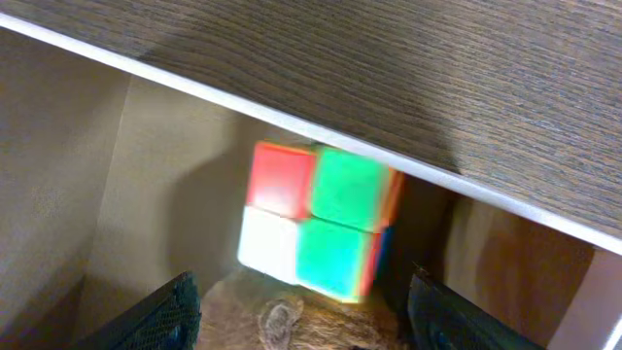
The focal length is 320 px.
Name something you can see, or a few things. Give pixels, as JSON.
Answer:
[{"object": "plush", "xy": [311, 326]}, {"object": "coloured cube", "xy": [316, 222]}]

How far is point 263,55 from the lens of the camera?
16.4 cm

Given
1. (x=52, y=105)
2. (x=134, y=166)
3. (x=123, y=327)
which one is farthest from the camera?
(x=134, y=166)

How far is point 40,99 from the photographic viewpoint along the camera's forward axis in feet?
0.431

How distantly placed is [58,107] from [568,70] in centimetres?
23.7

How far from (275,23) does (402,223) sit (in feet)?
0.403

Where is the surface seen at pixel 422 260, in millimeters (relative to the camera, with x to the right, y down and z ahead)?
(61, 46, 169)

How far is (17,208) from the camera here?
0.139 m

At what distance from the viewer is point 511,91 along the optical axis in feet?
0.502

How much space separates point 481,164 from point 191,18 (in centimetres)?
16.8

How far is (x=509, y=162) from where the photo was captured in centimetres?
15.8

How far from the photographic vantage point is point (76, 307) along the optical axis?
197 mm

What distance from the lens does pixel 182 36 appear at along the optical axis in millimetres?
167

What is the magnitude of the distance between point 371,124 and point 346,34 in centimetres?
4.7

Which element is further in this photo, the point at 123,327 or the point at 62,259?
the point at 62,259

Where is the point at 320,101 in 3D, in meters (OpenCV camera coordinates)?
(0.006, -0.037, 0.163)

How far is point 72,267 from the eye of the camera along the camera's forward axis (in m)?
0.184

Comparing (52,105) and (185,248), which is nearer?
(52,105)
